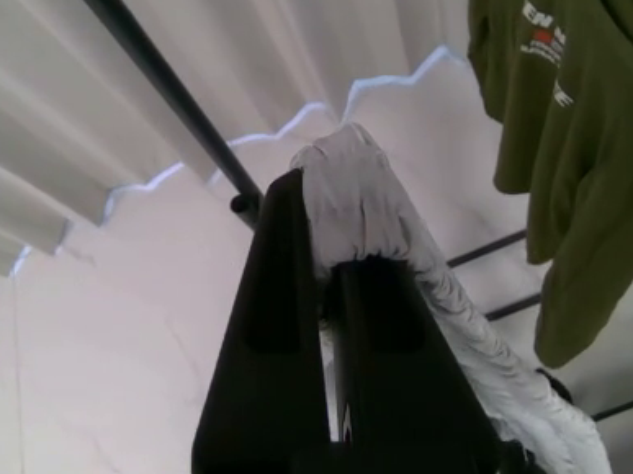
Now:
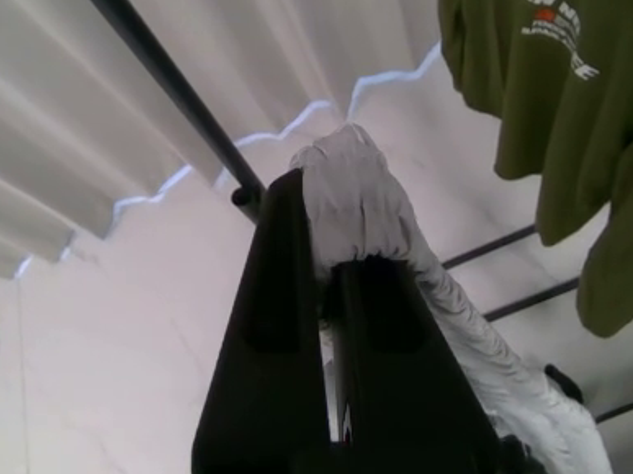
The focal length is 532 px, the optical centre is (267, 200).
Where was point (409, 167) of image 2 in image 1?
[404, 171]
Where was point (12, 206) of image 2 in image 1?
[8, 206]
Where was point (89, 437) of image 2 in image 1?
[84, 436]
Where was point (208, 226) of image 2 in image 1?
[204, 227]
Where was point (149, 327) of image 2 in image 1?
[145, 327]
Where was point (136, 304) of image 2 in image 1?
[132, 304]
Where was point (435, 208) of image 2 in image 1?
[429, 212]
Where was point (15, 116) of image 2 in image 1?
[13, 117]
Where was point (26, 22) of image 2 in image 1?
[26, 24]
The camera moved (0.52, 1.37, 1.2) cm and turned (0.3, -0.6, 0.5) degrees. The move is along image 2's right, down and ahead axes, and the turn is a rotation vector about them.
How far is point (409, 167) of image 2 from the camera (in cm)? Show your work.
Same point in image 1: (404, 171)
Lens distortion: small
Corrected for the turn = (404, 171) rotated by (-0.3, 0.6, -0.5) degrees = (410, 172)
Disparity in y = 172 - 167 = 5 px, too small to triangulate
Depth by eye ≈ 137.1 cm
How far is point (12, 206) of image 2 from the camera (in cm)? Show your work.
Same point in image 1: (8, 206)
Lens distortion: small
Corrected for the turn = (8, 206) rotated by (-0.3, 0.6, -0.5) degrees = (15, 211)
Disparity in y = 211 - 206 = 5 px, too small to triangulate
Depth by eye ≈ 144.0 cm
